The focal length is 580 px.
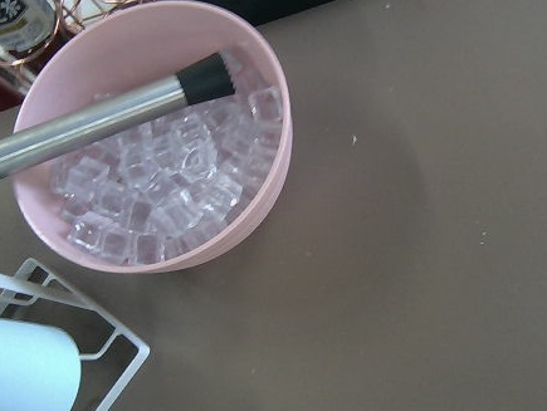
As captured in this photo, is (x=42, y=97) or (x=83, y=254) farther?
(x=42, y=97)

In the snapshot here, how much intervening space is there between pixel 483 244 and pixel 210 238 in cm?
19.0

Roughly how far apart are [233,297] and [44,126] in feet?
0.580

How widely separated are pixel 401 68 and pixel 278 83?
0.440 ft

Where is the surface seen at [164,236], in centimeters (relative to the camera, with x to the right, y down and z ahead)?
(-7.3, 2.1, 39.7)

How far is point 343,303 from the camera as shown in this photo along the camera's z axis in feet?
1.374

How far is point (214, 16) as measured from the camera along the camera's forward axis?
0.405 m

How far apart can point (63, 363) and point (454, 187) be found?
0.942 ft

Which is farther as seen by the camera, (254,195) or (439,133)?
(439,133)

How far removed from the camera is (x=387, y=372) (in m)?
0.396

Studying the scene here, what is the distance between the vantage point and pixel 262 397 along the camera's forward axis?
0.415m

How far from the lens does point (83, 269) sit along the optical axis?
48.6 centimetres

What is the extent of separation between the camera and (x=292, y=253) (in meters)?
0.441

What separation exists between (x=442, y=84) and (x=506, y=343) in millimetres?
201

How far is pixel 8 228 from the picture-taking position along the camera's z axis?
1.706ft

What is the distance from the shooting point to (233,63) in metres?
0.417

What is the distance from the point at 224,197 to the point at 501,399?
0.225 m

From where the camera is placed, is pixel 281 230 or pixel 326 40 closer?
pixel 281 230

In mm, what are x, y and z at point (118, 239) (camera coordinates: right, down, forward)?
(-104, 23, 404)

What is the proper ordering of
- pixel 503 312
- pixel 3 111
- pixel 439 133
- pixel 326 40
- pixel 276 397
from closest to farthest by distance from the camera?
pixel 503 312 < pixel 276 397 < pixel 439 133 < pixel 326 40 < pixel 3 111

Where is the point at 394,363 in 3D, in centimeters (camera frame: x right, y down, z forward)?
(8.3, 10.9, 39.6)

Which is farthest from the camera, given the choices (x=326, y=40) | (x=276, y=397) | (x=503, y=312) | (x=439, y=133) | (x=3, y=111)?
(x=3, y=111)

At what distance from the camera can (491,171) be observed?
41.8 cm
